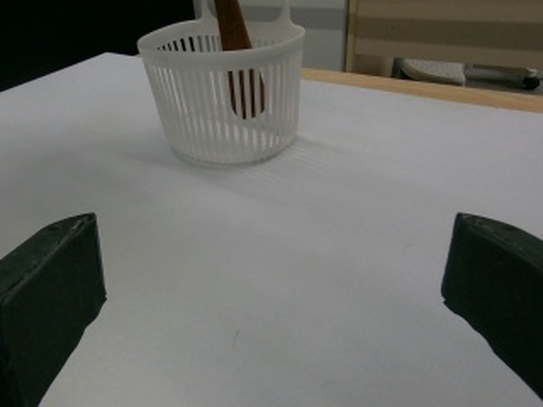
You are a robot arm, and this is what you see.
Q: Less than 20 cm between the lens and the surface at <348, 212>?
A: No
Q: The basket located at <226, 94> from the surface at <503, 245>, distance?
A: ~22.7 cm
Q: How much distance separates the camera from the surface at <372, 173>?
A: 29.5 cm.
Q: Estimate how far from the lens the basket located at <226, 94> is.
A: I'd estimate 27.1 cm.
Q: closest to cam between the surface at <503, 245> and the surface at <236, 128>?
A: Looks like the surface at <503, 245>.
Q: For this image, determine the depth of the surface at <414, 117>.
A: Its depth is about 36.7 cm.
